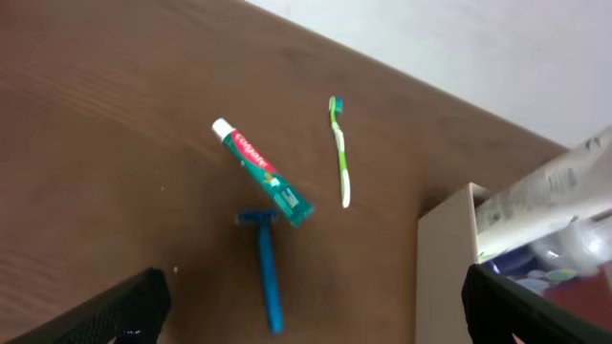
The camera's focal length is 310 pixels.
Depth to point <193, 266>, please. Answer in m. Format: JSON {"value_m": 0.272}
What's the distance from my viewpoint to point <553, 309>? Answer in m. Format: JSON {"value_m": 0.069}
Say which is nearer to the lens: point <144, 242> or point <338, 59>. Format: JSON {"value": "point <144, 242>"}
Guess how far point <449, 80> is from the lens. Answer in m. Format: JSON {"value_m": 0.591}
